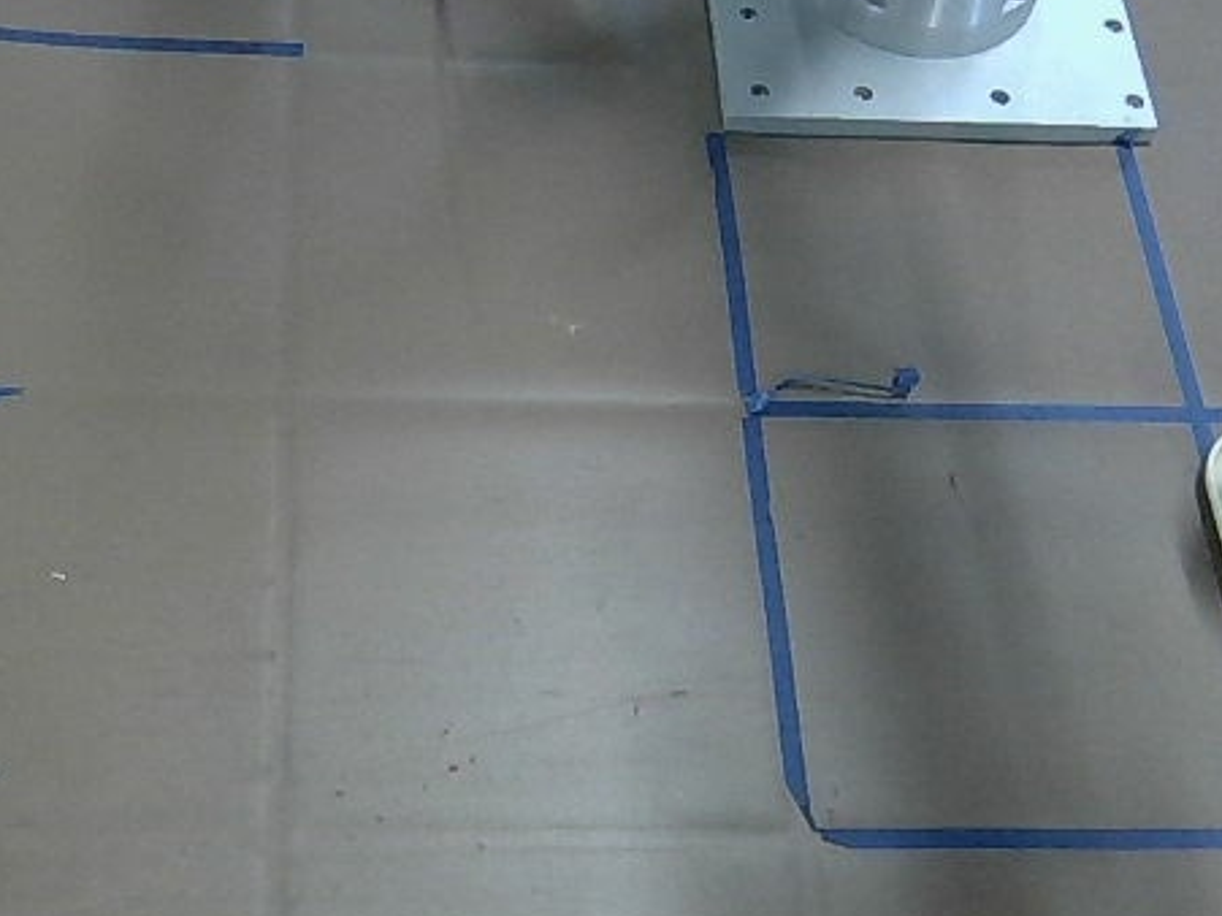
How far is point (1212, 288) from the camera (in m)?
1.04
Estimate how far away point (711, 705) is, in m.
0.90
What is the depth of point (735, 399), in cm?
98.8
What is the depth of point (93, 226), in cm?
102.5
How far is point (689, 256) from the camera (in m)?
1.03
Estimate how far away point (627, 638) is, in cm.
91.2
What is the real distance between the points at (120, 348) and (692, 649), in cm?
33.4
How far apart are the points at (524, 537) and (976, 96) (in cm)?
39.8
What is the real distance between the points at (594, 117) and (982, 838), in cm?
46.5
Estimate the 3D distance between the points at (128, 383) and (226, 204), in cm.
12.7
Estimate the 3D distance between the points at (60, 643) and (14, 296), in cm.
20.7
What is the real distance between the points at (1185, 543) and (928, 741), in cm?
18.1
